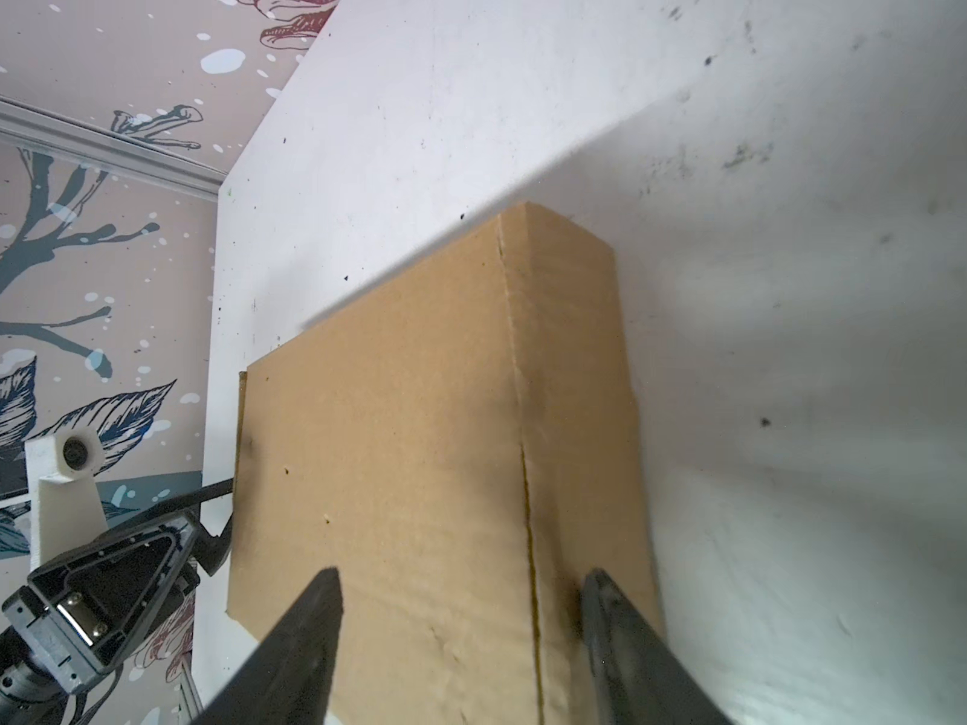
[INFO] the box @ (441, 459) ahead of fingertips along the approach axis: 43 mm
